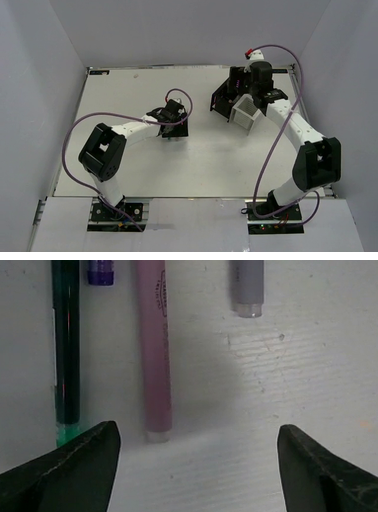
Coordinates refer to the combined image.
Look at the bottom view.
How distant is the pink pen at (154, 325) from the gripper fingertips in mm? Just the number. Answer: 44
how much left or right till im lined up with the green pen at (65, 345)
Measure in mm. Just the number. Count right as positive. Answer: -49
